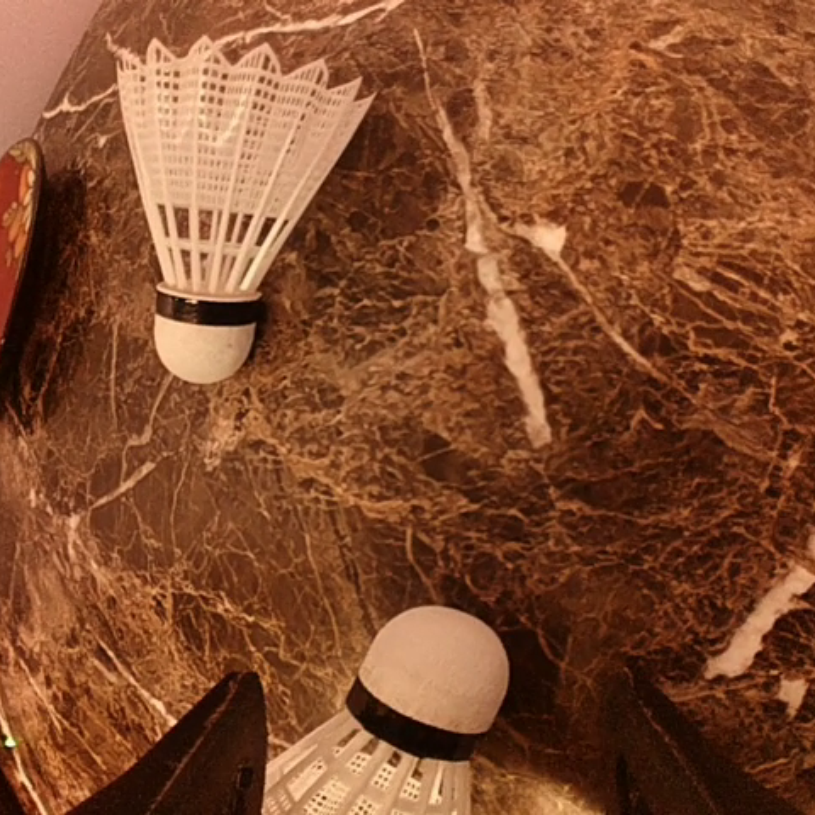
**Question:** What vertical offset, in the gripper frame, lies between the white shuttlecock at pixel (x=236, y=143) and the gripper's approach axis? Round it.
**Answer:** up by 9 cm

**Question:** How far should I advance the hand so its fingertips are level with the white shuttlecock at pixel (x=236, y=143)? Round it.
**Answer:** roughly 6 cm

**Question:** Could you tell me how far to the left or right the white shuttlecock at pixel (x=236, y=143) is from the fingers? Round it.
**Answer:** left by 4 cm

